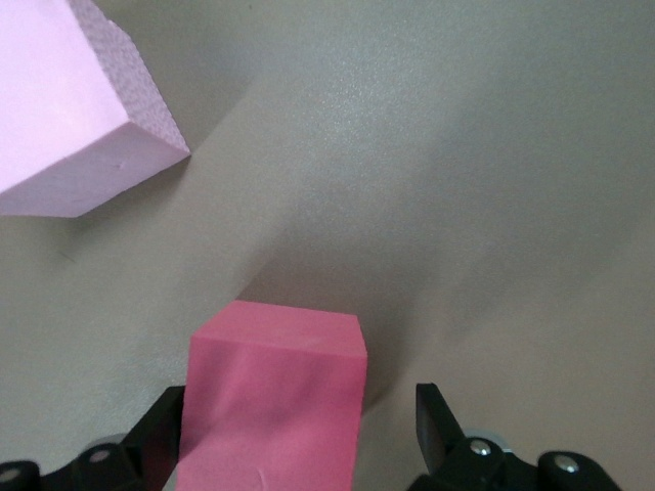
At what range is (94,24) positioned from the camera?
0.137m

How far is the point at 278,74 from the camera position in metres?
0.181

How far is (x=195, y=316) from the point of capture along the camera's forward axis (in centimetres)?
18.7

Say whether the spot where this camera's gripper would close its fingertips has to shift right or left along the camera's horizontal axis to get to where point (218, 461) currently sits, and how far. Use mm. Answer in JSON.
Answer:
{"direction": "left", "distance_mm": 25}

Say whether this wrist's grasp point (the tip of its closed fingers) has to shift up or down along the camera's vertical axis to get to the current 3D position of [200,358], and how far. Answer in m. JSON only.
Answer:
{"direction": "up", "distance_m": 0.024}

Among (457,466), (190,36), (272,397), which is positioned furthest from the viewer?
(190,36)

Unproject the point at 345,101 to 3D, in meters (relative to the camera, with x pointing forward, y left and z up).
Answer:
(0.182, -0.007, 0.067)

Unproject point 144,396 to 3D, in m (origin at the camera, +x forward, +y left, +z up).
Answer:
(0.189, 0.089, -0.072)

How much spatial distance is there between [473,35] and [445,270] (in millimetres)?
109

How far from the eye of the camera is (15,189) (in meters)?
0.128

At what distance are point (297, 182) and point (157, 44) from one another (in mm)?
90

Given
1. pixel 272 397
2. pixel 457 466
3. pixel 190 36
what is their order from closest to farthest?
pixel 457 466 < pixel 272 397 < pixel 190 36

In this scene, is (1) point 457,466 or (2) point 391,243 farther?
(2) point 391,243

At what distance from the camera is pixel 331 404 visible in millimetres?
127

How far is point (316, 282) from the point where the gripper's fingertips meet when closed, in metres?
0.049

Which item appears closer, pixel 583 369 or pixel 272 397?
pixel 272 397

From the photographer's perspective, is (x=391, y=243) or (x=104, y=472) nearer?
(x=104, y=472)

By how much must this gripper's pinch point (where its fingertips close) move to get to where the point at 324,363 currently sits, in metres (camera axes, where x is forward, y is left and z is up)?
(-0.037, -0.009, 0.022)

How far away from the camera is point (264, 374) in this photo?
0.127 m

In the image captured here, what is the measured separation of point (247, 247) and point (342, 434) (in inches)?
3.70

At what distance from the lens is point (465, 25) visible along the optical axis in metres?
0.180

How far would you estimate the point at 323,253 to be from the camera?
186 millimetres

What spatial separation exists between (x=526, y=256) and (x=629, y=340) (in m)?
0.066

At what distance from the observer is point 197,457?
0.128 metres

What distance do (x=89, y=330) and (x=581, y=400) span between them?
24.0 centimetres

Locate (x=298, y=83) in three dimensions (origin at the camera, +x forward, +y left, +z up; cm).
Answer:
(18.1, 1.4, 7.5)

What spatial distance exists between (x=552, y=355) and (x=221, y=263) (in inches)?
6.46
